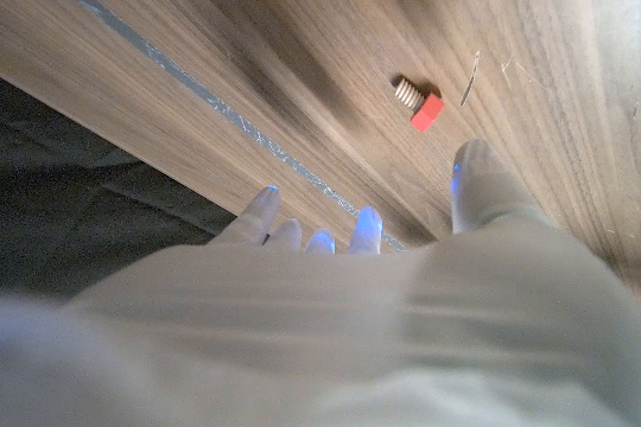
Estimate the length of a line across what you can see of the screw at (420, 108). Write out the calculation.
True size ≈ 3.3 cm
Edge pixels: (395, 93), (436, 117)
Size in pixels = √((436 − 395)² + (117 − 93)²) = 48 px
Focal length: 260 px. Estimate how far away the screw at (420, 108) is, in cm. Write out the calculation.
Depth = focal length × true size ÷ size in pixels = 260 × 3.3 ÷ 48 = 17.9 cm
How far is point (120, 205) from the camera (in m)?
0.41
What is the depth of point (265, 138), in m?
0.29
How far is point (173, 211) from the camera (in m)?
0.45
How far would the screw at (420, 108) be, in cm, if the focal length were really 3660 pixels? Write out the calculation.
Depth = focal length × true size ÷ size in pixels = 3660 × 3.3 ÷ 48 = 251.6 cm
